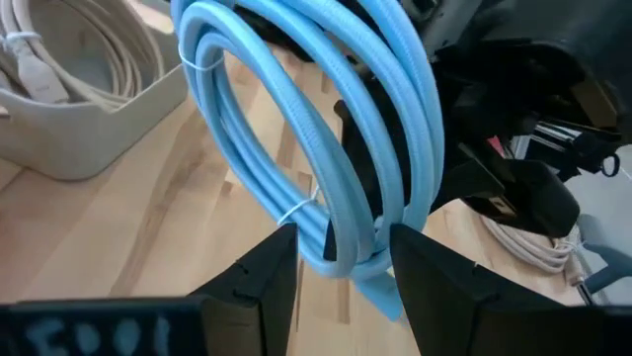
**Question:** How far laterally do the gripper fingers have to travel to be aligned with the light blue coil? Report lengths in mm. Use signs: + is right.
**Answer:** +17

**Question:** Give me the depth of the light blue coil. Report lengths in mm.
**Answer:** 94

